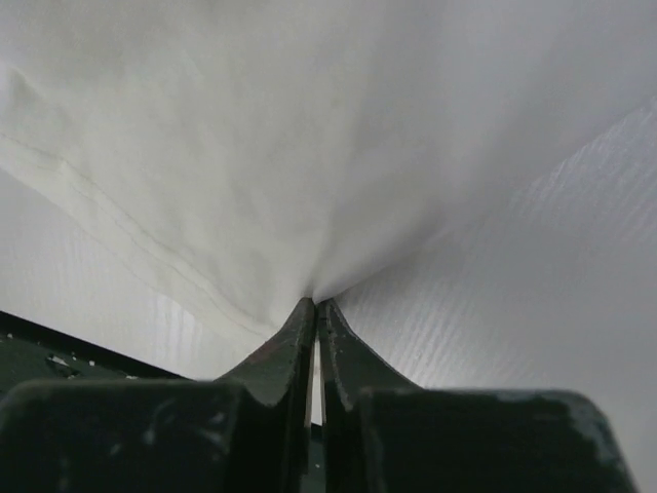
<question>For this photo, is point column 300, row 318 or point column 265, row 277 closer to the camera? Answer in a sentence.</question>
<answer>Between point column 300, row 318 and point column 265, row 277, the one that comes first in depth is point column 300, row 318.</answer>
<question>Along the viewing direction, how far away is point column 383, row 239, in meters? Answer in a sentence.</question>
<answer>Point column 383, row 239 lies at roughly 0.131 metres from the camera.</answer>
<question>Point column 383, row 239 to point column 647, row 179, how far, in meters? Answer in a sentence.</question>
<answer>As the crow flies, point column 383, row 239 to point column 647, row 179 is 0.072 metres.</answer>
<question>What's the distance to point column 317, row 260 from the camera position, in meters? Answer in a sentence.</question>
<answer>Along the camera's viewing axis, point column 317, row 260 is 0.140 metres out.</answer>
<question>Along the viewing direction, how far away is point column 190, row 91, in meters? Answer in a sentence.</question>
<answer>Along the camera's viewing axis, point column 190, row 91 is 0.123 metres out.</answer>
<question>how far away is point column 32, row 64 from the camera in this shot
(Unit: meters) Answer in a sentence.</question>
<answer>The depth of point column 32, row 64 is 0.127 metres.</answer>
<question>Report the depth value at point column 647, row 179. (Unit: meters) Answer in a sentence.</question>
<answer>Point column 647, row 179 lies at roughly 0.103 metres from the camera.</answer>
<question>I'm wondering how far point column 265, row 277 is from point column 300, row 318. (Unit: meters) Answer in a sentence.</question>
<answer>The distance of point column 300, row 318 from point column 265, row 277 is about 0.040 metres.</answer>
